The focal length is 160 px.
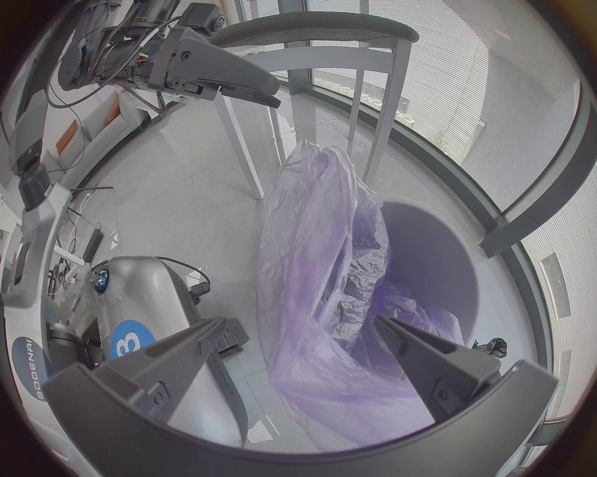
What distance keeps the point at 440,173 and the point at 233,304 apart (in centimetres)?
84.0

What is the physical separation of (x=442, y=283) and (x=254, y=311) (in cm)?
38.2

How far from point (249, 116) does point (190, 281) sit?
3.322ft

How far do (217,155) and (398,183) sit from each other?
79.6 cm

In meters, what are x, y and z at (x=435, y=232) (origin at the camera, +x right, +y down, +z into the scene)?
(0.188, -0.009, 0.180)

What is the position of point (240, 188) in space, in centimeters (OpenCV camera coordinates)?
(-21.0, -18.2, 55.1)

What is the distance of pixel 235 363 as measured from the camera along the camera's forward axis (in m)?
0.311

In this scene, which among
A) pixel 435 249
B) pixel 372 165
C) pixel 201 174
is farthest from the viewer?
pixel 201 174

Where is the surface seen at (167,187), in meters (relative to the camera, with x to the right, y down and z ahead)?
(-0.633, -0.250, 0.625)

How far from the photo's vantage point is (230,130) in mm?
301

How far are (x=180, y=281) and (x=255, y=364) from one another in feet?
0.826

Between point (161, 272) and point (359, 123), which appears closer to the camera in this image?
point (161, 272)

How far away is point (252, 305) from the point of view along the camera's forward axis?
1.221 feet

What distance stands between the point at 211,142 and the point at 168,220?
0.514 meters

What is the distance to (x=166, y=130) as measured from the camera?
3.443ft

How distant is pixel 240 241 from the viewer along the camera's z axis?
0.455 m

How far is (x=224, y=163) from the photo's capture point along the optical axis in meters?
0.637

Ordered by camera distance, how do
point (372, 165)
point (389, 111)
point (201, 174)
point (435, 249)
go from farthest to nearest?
point (201, 174), point (372, 165), point (389, 111), point (435, 249)

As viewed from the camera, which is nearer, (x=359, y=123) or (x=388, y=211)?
(x=388, y=211)

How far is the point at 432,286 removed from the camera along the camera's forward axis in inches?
8.00

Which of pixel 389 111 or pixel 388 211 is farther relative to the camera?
pixel 389 111

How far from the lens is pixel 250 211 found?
498mm

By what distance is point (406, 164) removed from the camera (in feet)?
1.758
